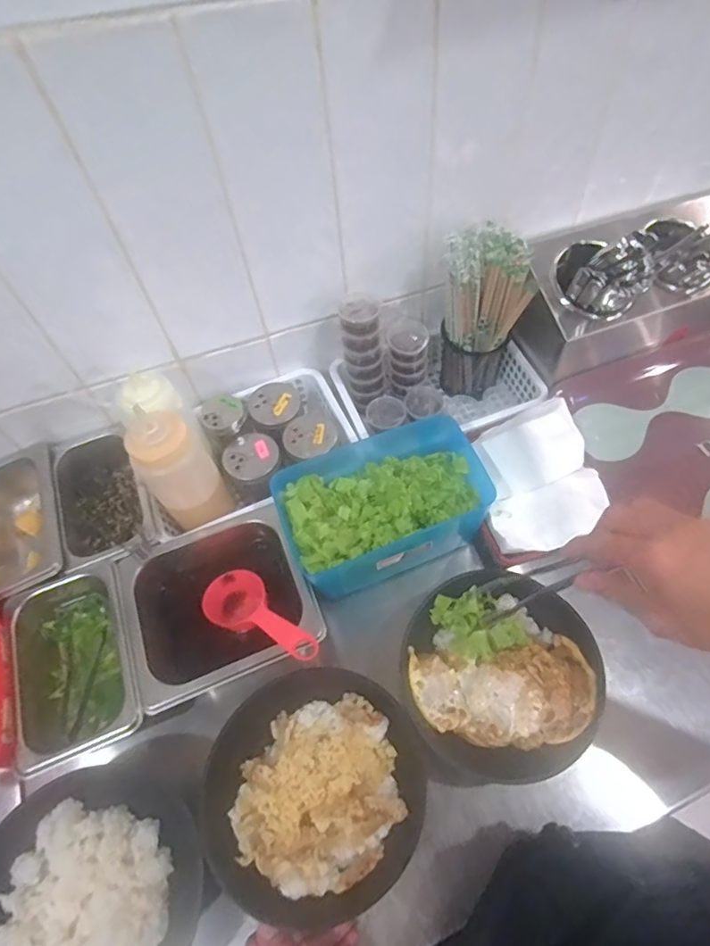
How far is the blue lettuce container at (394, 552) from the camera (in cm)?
58.8
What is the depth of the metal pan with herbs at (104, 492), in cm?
60.5
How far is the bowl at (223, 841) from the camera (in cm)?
47.5
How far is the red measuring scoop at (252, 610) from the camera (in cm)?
53.9
